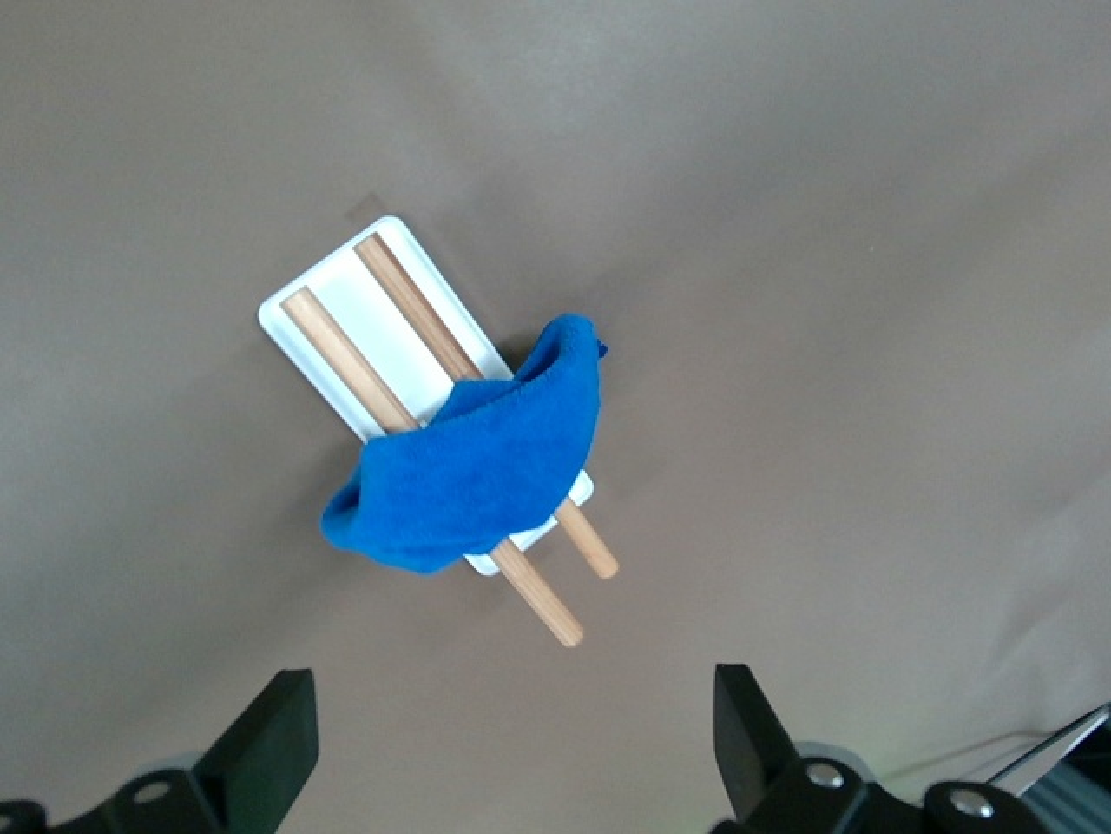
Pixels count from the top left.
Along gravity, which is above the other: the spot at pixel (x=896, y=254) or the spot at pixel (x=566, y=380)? The spot at pixel (x=566, y=380).
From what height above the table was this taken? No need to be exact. About 18 inches.
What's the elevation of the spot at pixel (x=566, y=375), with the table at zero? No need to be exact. About 5 inches.
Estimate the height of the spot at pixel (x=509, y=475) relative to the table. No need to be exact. About 6 inches.
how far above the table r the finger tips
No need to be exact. About 12 inches.
